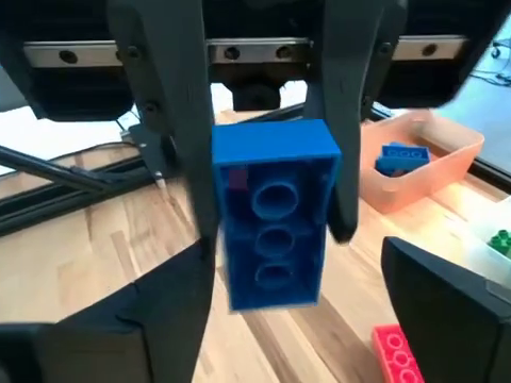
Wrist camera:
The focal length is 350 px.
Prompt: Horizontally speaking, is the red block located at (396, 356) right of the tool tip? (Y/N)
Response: Y

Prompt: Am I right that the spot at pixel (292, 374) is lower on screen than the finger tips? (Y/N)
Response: Y

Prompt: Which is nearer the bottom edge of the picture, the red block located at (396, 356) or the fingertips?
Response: the red block located at (396, 356)

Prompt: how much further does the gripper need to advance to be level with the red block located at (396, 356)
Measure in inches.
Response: 5.4 inches

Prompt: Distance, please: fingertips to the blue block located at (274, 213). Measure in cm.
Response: 1.6 centimetres

